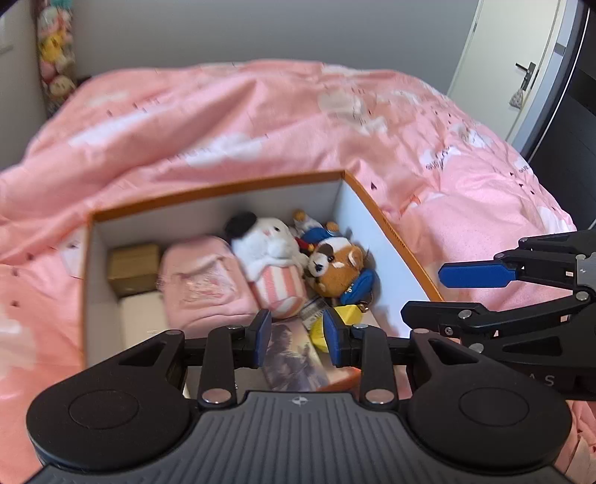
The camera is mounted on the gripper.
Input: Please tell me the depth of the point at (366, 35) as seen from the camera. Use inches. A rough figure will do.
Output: 60 inches
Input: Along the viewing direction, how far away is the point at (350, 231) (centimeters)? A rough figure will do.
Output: 34 centimeters
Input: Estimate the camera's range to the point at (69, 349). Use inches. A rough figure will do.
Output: 9 inches
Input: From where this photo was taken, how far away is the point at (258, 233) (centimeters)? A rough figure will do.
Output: 29 centimeters
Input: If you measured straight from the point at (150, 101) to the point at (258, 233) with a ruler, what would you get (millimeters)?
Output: 543 millimeters
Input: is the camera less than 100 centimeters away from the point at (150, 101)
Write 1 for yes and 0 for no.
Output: 1
